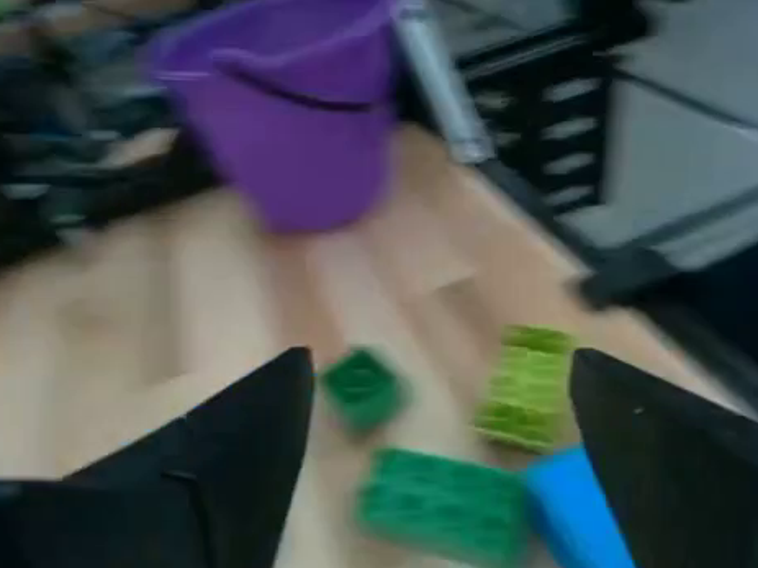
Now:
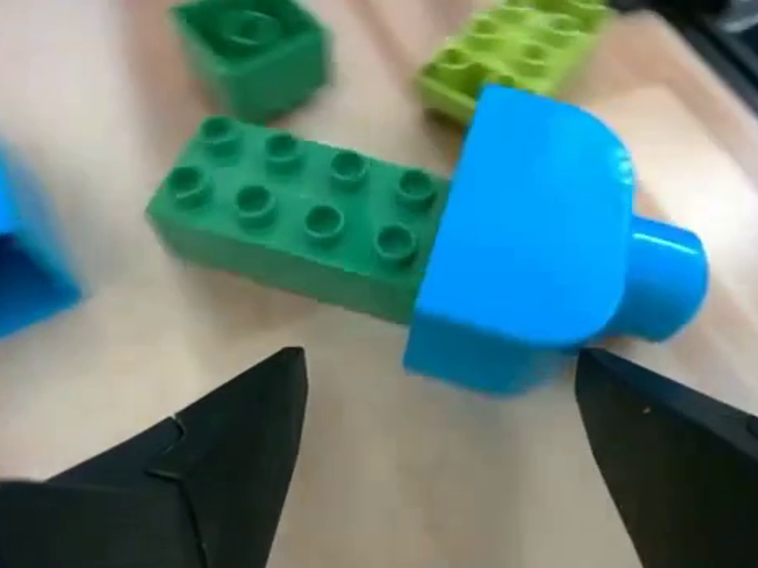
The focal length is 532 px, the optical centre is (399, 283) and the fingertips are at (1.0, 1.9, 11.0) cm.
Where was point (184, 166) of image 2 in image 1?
[373, 484]
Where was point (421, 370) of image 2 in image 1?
out of view
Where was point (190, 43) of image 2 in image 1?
[330, 395]
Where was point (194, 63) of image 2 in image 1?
[330, 403]
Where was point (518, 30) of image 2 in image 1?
[523, 373]
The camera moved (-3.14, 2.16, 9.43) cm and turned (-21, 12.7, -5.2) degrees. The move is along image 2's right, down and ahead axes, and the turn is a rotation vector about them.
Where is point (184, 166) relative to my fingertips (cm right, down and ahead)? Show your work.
Same point in image 1: (373, 484)
Lens distortion: small
Corrected for the turn = (373, 484) rotated by (21, -12.7, 5.2) degrees = (247, 275)
Parallax in y = 275 - 166 = 109 px
Pixels from centre = 275 - 283 = -8 px
Depth = (focal length * move down - pixels from centre * move ahead) / parallax = (532 * 2.16 - (-8) * 9.43) / 109 = (1149.12 - (-75.44)) / 109 = 1224.56 / 109 = 11.2 cm
Right of the camera = (x - centre x) * depth / focal length = (184 - 399) * 11.2 / 532 = -4.5 cm
Down from the camera = (y - centre y) * depth / focal length = (166 - 283) * 11.2 / 532 = -2.5 cm
Offset = (right, down, depth) - fingertips = (-4.5, -2.5, 11.2) - (1.0, 1.9, 11.0) = (-5.5, -4.4, 0.2) cm
Between the fingers? no
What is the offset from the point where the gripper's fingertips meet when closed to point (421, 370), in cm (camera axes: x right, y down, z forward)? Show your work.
Same point in image 1: out of view, so can't triangulate
Depth ≈ 11.3 cm
Right of the camera = (x - centre x) * depth / focal length = (421 - 399) * 11.3 / 532 = 0.5 cm
Down from the camera = (y - centre y) * depth / focal length = (370 - 283) * 11.3 / 532 = 1.8 cm
Offset = (right, down, depth) - fingertips = (0.5, 1.8, 11.3) - (1.0, 1.9, 11.0) = (-0.5, -0.1, 0.3) cm
Between the fingers? yes
